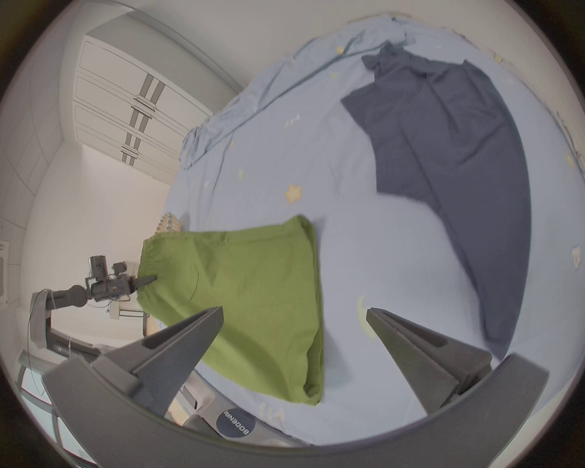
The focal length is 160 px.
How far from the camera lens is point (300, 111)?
367mm

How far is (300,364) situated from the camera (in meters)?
0.177

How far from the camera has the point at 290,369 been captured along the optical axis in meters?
0.183

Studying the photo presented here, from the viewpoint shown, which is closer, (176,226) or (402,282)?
(402,282)

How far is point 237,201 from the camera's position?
1.283 feet

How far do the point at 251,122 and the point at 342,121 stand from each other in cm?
41.3

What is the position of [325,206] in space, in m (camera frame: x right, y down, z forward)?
(0.054, -0.044, 0.244)

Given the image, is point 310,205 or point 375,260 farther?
point 310,205

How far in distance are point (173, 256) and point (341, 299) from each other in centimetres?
44.1

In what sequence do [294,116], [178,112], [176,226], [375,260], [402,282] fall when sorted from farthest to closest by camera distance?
1. [178,112]
2. [176,226]
3. [294,116]
4. [375,260]
5. [402,282]

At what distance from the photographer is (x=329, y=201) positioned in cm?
24.3

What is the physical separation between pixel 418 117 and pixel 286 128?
313mm

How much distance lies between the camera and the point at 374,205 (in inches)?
7.89

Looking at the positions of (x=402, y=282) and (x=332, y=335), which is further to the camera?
(x=332, y=335)

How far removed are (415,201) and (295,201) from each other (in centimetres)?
19.2

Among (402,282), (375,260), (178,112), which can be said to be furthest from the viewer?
(178,112)

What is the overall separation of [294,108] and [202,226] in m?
0.463

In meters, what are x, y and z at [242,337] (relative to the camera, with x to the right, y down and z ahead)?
(-0.081, 0.170, 0.226)

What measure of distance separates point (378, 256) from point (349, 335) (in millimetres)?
105

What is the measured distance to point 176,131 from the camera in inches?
44.23

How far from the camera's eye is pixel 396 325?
0.063 meters

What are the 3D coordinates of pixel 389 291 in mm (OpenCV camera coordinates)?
(116, 67, 162)

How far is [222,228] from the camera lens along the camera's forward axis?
1.292 ft
